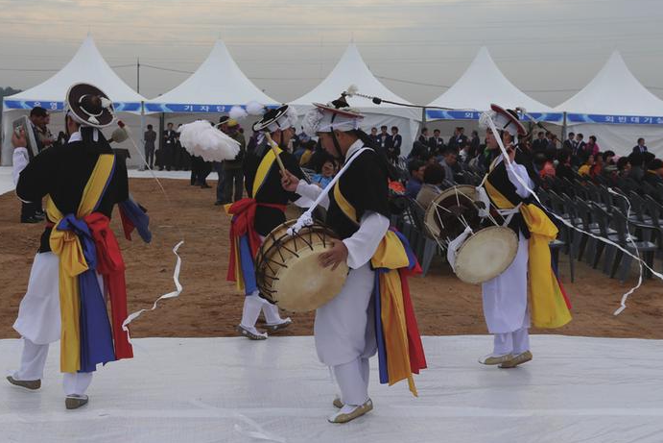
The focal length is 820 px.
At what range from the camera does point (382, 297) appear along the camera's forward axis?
4.13 m

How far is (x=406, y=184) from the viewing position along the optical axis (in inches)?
403

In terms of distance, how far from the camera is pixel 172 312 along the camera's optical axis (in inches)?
265

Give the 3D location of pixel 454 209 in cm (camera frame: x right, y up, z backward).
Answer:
(80, 8, -539)

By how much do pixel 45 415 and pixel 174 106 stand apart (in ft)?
71.6

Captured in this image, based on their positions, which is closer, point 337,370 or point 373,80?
point 337,370

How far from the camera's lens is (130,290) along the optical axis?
7810 mm

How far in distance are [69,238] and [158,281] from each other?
410 cm

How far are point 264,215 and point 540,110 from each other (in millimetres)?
21820

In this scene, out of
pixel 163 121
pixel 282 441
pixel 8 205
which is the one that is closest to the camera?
pixel 282 441

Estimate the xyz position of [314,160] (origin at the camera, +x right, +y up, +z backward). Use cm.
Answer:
(-18, 61, -830)

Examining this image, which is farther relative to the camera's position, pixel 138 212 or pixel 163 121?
pixel 163 121

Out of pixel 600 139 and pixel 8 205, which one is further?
pixel 600 139

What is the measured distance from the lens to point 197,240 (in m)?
11.1

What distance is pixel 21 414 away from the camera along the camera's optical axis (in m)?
4.17

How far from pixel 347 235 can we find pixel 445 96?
23.3 m

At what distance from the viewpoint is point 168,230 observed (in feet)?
39.5

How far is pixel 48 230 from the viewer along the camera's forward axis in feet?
14.2

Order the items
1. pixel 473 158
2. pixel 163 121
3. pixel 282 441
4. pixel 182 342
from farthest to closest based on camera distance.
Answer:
pixel 163 121, pixel 473 158, pixel 182 342, pixel 282 441

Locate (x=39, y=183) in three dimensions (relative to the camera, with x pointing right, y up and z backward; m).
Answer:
(-1.51, 0.20, -4.21)

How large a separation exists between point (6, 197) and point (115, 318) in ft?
40.8

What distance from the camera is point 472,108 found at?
25702 mm

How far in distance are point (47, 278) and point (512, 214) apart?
2.82 metres
